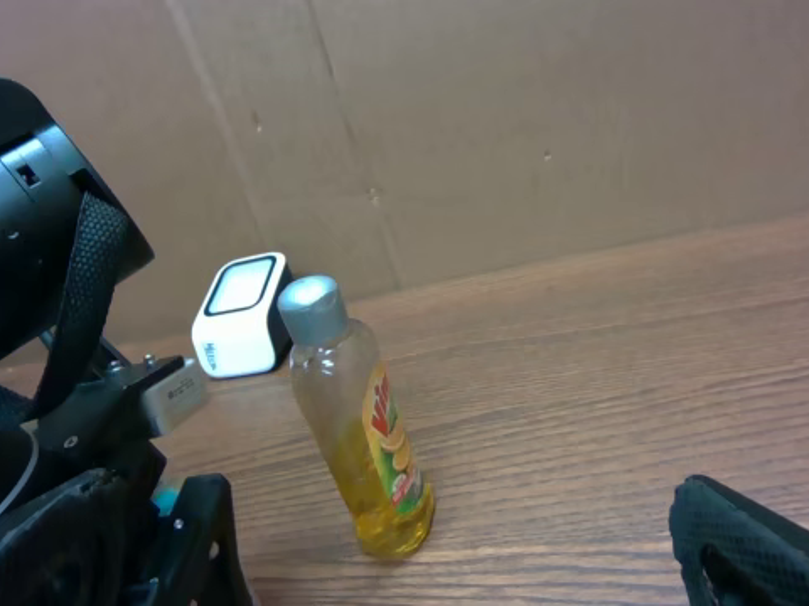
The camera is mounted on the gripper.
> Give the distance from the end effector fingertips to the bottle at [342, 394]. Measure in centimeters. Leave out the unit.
18.3
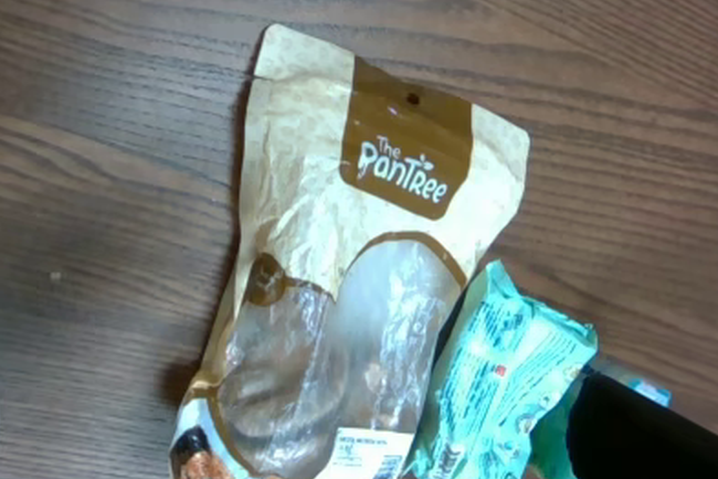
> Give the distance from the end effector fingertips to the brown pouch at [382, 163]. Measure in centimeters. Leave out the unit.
18.1
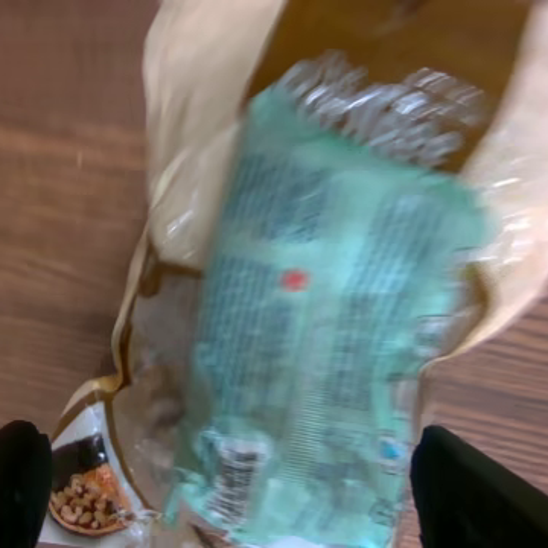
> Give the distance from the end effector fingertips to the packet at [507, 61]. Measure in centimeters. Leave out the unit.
14.5
